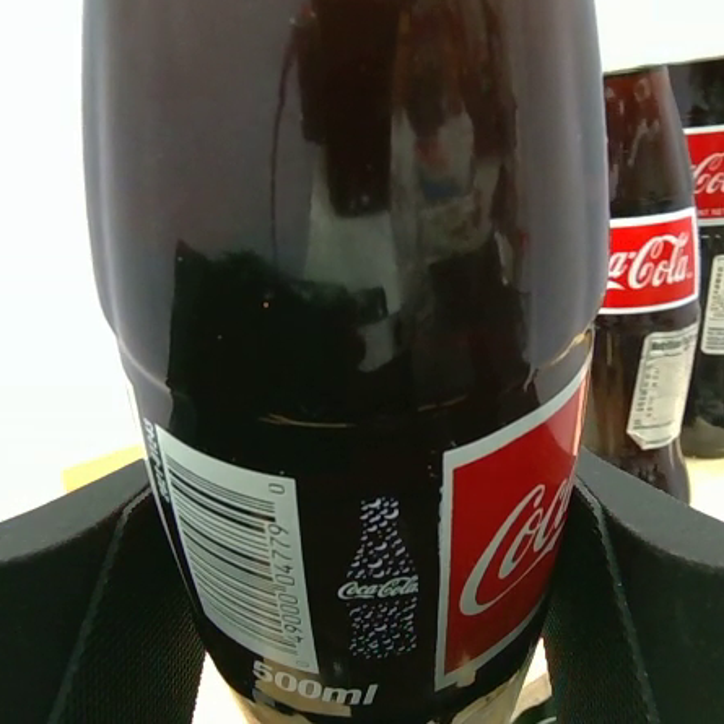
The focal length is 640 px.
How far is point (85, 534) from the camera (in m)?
0.08
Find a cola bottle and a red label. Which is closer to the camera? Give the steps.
Cola bottle: at (721, 57), depth ≈ 28.0 cm
Red label: at (653, 252), depth ≈ 22.6 cm
Depths: 22.6 < 28.0
Closer: red label
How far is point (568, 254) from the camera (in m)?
0.07
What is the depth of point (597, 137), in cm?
7.1
